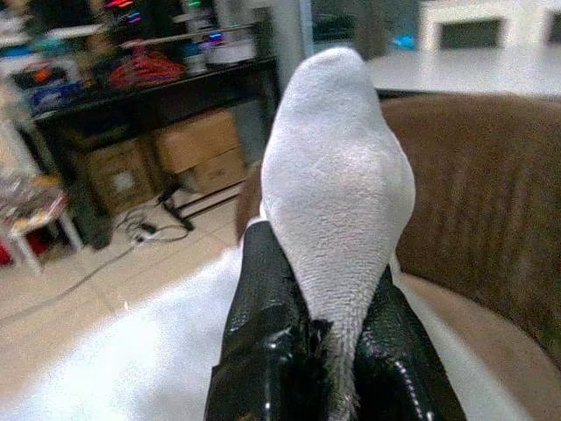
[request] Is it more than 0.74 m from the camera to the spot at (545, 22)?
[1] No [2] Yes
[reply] 2
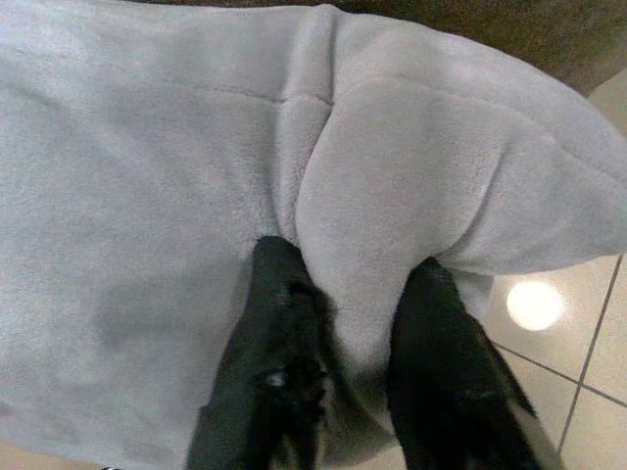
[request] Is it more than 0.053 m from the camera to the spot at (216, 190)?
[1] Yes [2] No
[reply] 1
